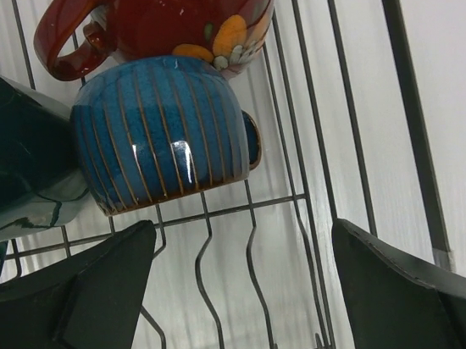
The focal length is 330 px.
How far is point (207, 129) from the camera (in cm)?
14.2
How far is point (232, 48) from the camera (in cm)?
17.1
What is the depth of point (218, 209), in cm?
24.2
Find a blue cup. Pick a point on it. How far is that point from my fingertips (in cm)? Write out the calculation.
Where the fingertips would meet: pixel (242, 228), depth ≈ 14.9 cm
Blue cup: pixel (163, 130), depth ≈ 13.5 cm
Ahead = object depth - fingertip depth = 13.5 - 14.9 = -1.4 cm
Right of the fingertips ≈ -3.2 cm
Down from the fingertips ≈ -4.2 cm
Distance = √(ahead² + right² + down²) = √((-1.4)² + (-3.2)² + (-4.2)²) = 5.5 cm
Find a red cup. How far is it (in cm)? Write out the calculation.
Position in the image: (215, 22)
Opposite edges: (36, 31), (266, 31)
Apparent span = 266 - 36 = 230 px
Physical span ≈ 11.3 cm
Distance from the camera = focal length · physical span / apparent span = 330 · 11.3 / 230 = 16.2 cm
